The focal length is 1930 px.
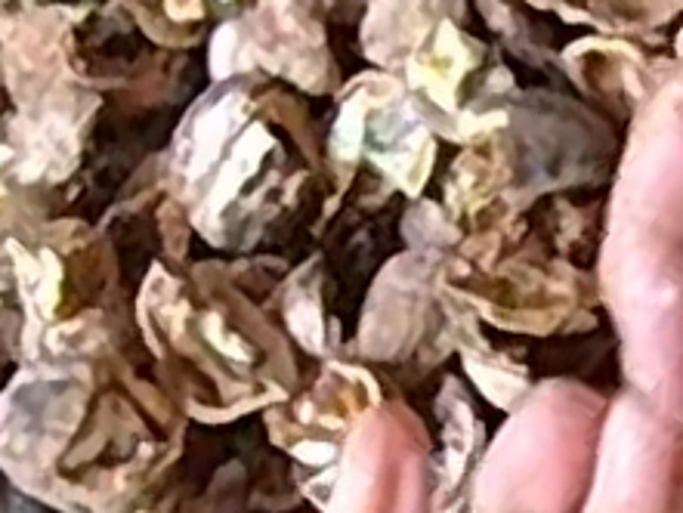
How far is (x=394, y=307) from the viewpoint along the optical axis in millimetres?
353

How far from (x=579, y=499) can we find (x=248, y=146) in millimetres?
113

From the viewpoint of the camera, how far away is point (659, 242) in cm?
24.6

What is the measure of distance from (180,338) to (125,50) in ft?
0.28

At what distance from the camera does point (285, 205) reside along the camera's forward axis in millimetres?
375

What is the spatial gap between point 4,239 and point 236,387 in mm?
59

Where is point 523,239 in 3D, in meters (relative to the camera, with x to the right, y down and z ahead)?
(0.032, -0.003, 0.344)

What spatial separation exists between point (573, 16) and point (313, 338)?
0.250 ft

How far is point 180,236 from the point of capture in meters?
0.38

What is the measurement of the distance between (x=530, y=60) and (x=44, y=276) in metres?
0.10

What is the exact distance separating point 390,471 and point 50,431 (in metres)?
0.07

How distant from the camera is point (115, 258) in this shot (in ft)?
1.21

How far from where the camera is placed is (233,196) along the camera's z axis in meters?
0.37

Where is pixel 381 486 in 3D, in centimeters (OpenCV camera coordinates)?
(0.6, 3.5, 29.3)

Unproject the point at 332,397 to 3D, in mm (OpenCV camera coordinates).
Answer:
(-2, 25, 339)

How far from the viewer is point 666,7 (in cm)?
36.1

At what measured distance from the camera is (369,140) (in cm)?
37.8

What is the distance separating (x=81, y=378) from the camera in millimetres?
336
